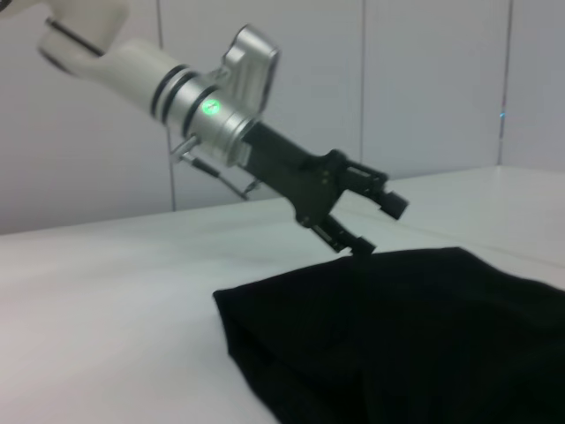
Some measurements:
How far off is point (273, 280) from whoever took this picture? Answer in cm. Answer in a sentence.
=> That's 51.2 cm.
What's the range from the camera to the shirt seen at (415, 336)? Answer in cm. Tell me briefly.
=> Somewhere near 39.8 cm.
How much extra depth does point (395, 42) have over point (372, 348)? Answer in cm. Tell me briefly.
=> Approximately 69.7 cm.
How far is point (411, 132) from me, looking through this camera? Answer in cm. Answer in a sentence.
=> It's about 115.0 cm away.
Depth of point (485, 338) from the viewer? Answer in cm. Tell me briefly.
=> Approximately 39.1 cm.
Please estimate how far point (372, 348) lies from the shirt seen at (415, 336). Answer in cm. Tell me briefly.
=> Looks like 3.9 cm.
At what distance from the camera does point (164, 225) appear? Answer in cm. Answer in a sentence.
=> Point (164, 225) sits about 77.0 cm away.
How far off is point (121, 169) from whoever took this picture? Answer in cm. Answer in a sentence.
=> It's about 86.4 cm away.
